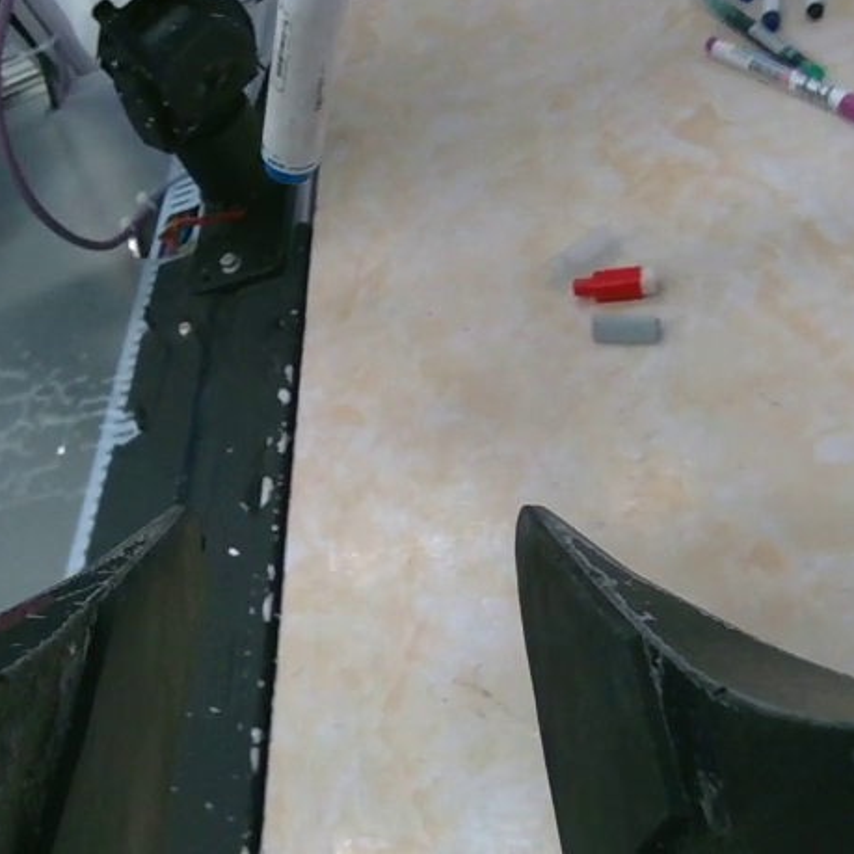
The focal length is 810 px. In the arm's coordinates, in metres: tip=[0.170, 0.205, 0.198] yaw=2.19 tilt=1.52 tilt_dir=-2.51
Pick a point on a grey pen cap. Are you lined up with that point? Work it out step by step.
Grey pen cap: at (626, 330)
Spot straight below the gripper: (559, 767)
Error right in the picture ≈ 0.060 m
Error up in the picture ≈ 0.187 m
Picture right, in the arm's axes = (cos(yaw), sin(yaw)) = (cos(2.19), sin(2.19)) = (-0.580, 0.814)
Picture up, in the arm's axes = (-sin(yaw), cos(yaw)) = (-0.814, -0.580)
Move = error right × picture right + error up × picture up = 0.060 × (-0.580, 0.814) + 0.187 × (-0.814, -0.580) = (-0.187, -0.060) m
Goal = tip + move = (0.170, 0.205) + (-0.187, -0.060) = (-0.017, 0.145) m
Distance to move = √((-0.187)² + (-0.060)²) = 0.196 m
Lined up (within 0.02 m)? 0.196 ≥ 0.02, so no
